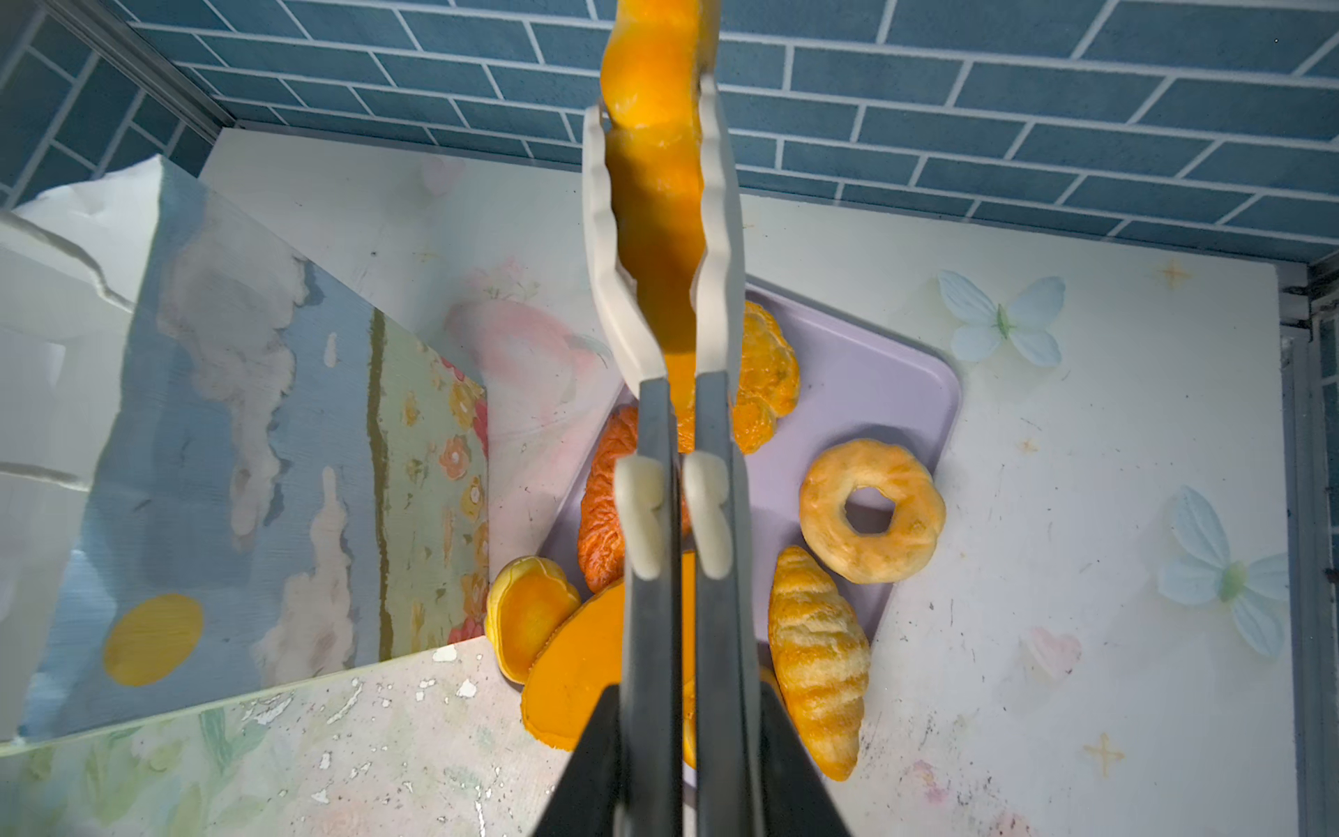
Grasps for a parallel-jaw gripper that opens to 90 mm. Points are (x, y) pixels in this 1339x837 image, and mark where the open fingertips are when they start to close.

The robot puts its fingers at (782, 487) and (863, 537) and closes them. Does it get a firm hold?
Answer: No

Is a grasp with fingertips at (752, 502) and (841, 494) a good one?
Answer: No

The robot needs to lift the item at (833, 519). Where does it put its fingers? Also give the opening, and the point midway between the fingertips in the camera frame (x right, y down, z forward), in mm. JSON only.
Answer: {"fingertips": [[856, 615], [868, 503]], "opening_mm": 82, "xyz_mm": [143, 88, 372]}

